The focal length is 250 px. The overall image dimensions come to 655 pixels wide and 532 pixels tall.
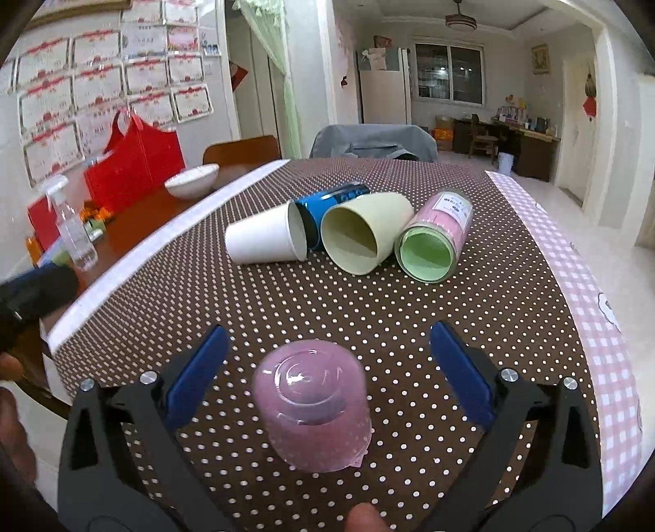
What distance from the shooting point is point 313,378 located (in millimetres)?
106

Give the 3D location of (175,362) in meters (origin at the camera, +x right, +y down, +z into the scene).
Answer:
(-0.055, 0.039, 0.073)

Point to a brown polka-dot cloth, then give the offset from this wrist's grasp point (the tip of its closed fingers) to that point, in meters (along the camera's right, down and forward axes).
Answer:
[471, 319], offset (0.135, 0.026, 0.077)

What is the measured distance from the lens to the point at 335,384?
0.10 meters

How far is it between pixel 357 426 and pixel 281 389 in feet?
0.15

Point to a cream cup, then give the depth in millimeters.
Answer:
(360, 233), 307 millimeters

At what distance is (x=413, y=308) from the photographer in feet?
0.76

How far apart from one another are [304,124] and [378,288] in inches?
92.25

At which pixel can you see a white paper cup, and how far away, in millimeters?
(266, 242), 278 millimeters

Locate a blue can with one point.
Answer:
[328, 205]

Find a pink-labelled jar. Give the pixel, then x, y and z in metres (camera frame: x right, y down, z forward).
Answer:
(434,242), at (0.108, -0.012, 0.241)

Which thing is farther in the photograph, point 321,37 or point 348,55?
point 348,55

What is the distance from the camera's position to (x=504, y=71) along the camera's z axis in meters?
2.89

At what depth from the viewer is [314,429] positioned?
3.69 inches

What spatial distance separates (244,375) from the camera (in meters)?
0.18

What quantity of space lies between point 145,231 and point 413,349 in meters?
0.56

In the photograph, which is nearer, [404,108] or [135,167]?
[135,167]

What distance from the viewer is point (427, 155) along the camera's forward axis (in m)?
0.84

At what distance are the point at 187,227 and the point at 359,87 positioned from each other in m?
3.75

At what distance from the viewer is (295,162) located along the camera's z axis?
29.76 inches

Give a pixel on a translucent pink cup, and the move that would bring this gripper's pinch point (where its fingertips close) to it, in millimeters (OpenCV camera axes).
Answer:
[313, 405], offset (-7, 30, -33)

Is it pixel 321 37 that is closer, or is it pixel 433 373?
pixel 433 373

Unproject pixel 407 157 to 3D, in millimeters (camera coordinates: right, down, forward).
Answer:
(288, -351, 847)
